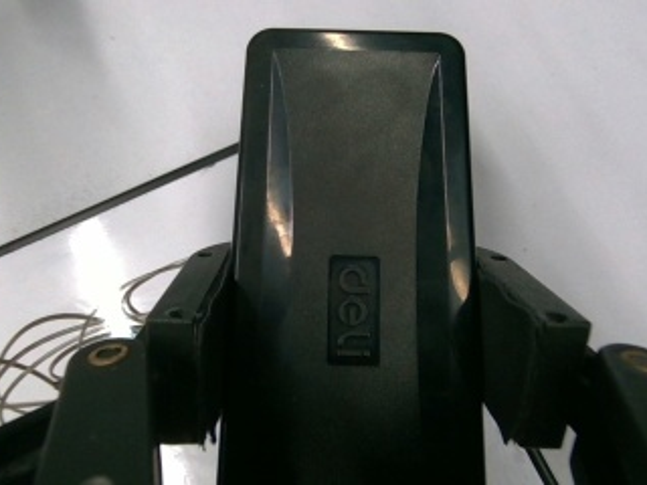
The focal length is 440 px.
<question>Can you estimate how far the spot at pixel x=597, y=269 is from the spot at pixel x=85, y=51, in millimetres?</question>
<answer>185</answer>
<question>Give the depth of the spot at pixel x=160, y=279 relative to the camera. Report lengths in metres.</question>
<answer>0.130</answer>
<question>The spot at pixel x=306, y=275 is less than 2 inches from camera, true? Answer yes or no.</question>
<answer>no</answer>
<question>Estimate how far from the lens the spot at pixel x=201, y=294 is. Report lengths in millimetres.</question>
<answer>71</answer>
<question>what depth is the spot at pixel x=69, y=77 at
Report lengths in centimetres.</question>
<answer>14.9</answer>
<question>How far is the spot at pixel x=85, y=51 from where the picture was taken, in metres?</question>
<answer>0.151</answer>
